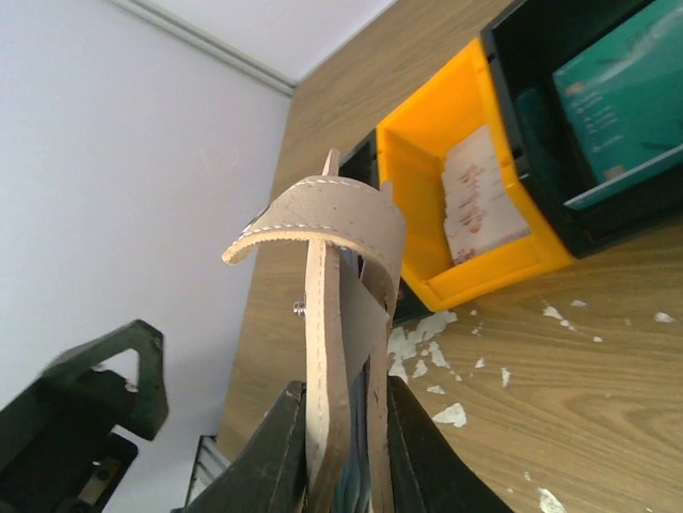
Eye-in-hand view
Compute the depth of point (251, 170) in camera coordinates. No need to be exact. 84 cm
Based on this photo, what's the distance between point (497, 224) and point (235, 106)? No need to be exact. 66 cm
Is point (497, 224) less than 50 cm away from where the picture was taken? yes
